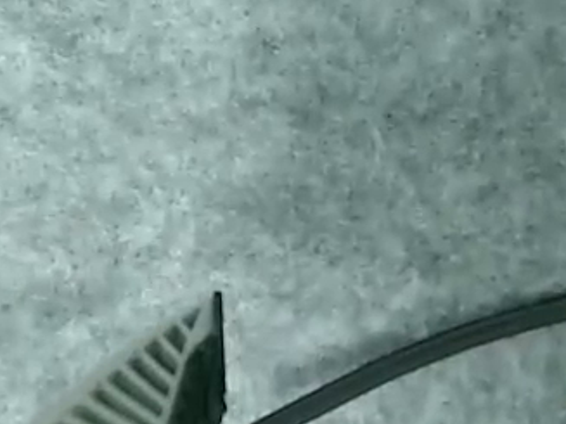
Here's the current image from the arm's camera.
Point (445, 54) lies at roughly 145 mm from the camera.
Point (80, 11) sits 141 mm from the camera.
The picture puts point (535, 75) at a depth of 146 mm.
